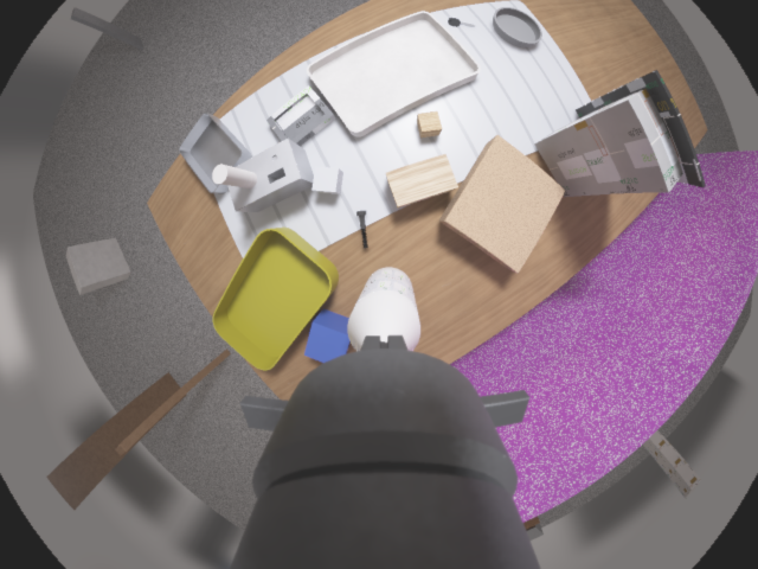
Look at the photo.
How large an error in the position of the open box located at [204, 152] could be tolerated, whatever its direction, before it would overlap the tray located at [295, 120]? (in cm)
5 cm.
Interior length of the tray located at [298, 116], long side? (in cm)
6 cm.
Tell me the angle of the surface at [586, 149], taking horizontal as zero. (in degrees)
90 deg.
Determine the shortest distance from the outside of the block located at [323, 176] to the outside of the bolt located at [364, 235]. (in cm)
3 cm.
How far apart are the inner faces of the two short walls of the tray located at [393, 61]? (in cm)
21 cm.
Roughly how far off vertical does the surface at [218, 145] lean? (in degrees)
90 deg.
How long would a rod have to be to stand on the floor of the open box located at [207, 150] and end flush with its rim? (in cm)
3 cm.
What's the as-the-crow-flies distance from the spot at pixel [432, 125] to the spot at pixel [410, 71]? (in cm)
11 cm.
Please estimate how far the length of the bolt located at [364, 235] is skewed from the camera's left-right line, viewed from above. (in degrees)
83 deg.
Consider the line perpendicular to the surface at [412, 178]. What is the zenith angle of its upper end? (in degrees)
0 deg.
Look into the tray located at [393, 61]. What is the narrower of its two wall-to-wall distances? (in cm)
14 cm.
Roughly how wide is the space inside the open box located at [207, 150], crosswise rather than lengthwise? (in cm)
8 cm.
